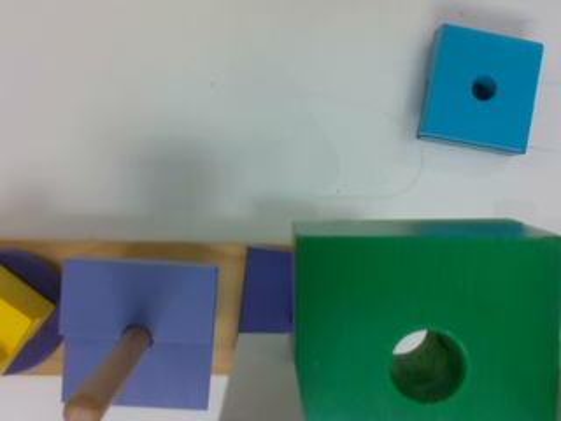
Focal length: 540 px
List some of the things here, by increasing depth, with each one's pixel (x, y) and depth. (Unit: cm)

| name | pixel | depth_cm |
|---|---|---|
| blue square block | [100, 297] | 27.5 |
| yellow block | [23, 311] | 29.4 |
| purple round block | [25, 265] | 32.1 |
| purple square block | [267, 300] | 33.8 |
| wooden peg board | [230, 258] | 34.9 |
| blue square block | [481, 93] | 36.5 |

